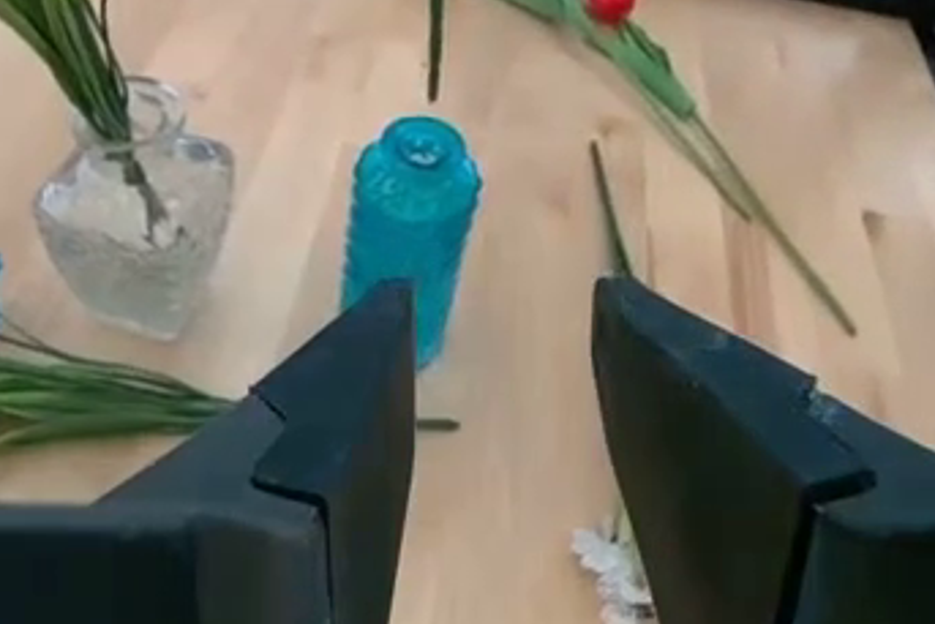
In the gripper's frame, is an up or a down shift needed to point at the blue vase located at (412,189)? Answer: down
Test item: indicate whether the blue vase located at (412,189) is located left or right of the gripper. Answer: left
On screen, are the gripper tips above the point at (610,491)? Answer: yes
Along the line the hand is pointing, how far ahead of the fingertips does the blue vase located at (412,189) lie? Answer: approx. 24.0 centimetres
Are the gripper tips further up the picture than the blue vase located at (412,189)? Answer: no
